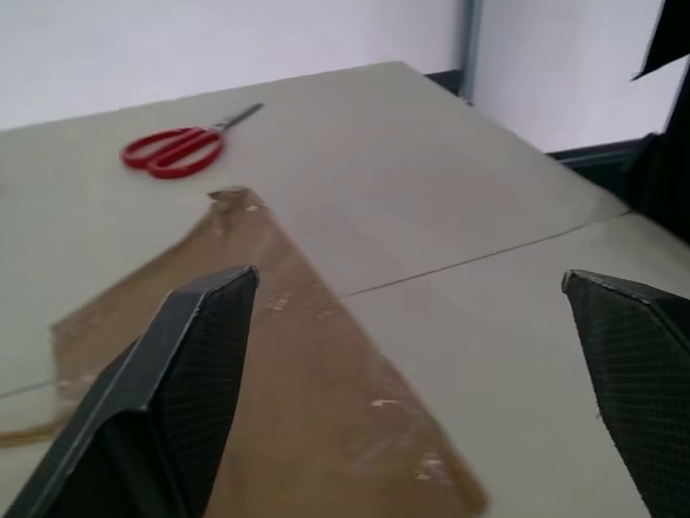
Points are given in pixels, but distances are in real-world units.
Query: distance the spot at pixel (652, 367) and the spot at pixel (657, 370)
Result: 0.1 centimetres.
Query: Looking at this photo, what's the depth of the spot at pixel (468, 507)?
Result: 16.0 centimetres.
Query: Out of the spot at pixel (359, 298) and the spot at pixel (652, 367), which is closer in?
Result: The spot at pixel (652, 367).
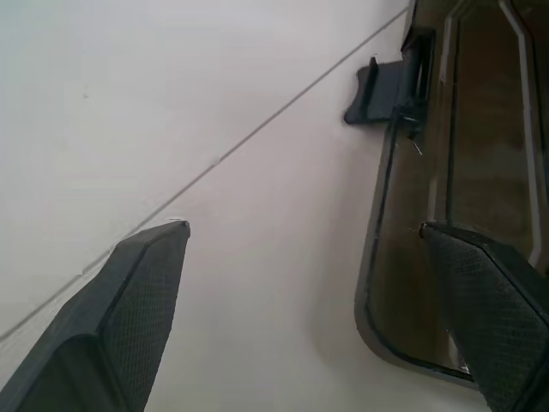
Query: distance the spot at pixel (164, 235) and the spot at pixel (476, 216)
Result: 9.3 centimetres.
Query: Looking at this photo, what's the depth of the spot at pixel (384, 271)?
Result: 9.6 centimetres.
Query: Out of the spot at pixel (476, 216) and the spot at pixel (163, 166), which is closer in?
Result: The spot at pixel (476, 216).
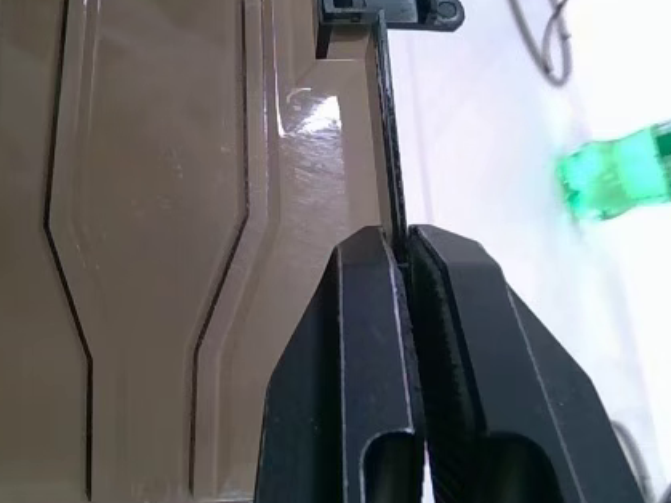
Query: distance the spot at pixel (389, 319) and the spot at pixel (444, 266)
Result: 1.1 centimetres.
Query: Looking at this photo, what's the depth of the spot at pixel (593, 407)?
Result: 6.5 centimetres.
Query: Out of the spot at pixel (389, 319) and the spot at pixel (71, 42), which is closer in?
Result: The spot at pixel (389, 319).
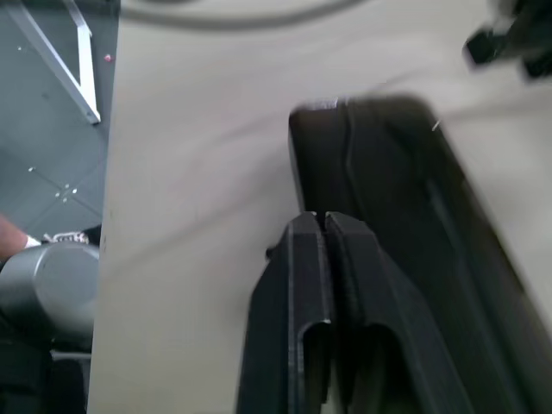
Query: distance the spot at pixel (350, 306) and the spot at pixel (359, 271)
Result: 0.7 centimetres.
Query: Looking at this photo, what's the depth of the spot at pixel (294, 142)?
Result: 16.4 centimetres.
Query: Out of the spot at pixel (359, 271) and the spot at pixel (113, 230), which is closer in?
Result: The spot at pixel (359, 271).
